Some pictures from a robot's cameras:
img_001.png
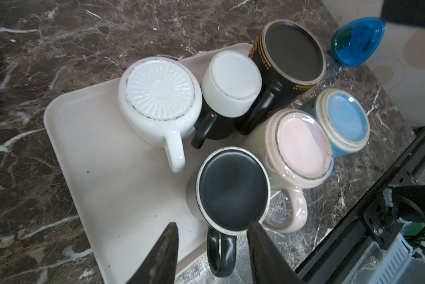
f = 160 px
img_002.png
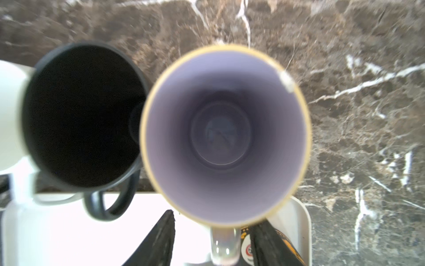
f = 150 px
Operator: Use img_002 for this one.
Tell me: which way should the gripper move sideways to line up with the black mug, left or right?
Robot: Left
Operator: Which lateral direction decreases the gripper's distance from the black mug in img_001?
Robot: Right
